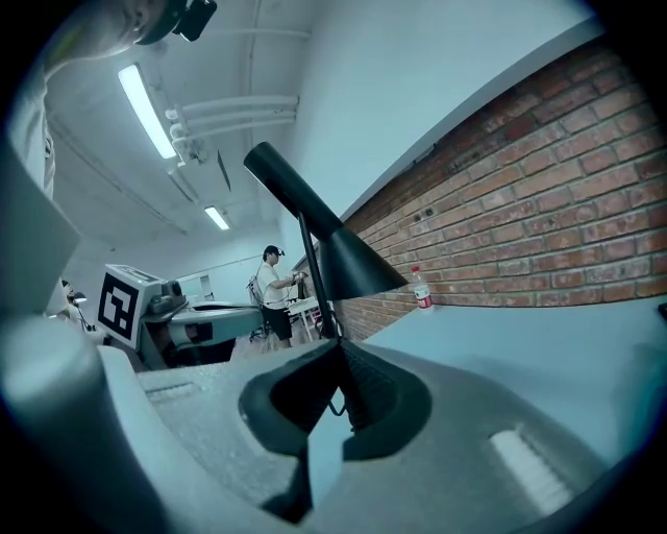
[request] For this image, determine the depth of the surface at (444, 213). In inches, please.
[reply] 22.1 in
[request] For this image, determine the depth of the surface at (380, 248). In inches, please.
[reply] 39.4 in
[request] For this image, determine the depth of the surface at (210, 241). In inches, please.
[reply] 148.4 in
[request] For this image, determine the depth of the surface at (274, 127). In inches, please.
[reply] 64.7 in
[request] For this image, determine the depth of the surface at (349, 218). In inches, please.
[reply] 49.0 in
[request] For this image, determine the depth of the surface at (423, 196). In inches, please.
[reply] 24.7 in
